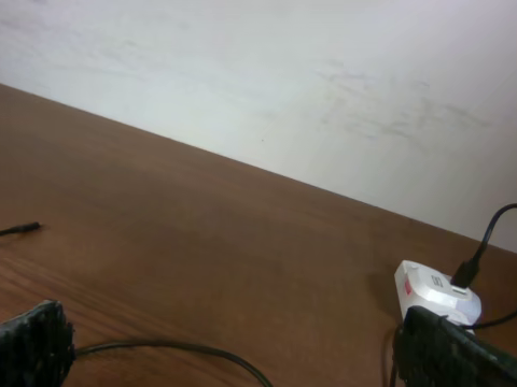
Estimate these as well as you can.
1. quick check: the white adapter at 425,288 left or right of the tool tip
Right, I think.
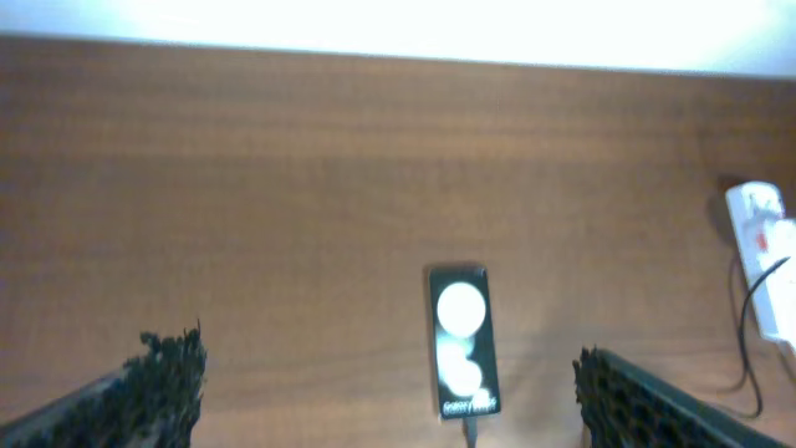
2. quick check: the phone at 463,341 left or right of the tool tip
Right, I think.
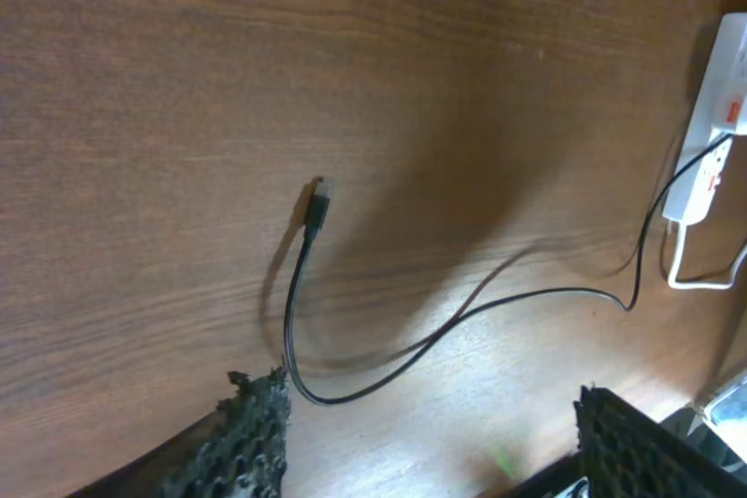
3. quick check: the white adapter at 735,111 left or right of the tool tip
Right, I think.
